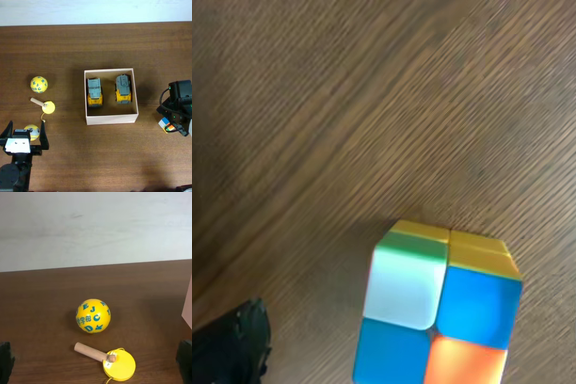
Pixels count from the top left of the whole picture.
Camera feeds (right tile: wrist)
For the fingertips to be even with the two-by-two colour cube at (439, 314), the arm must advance 1.4 cm.
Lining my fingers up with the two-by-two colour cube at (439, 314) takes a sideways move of 0.9 cm to the right.
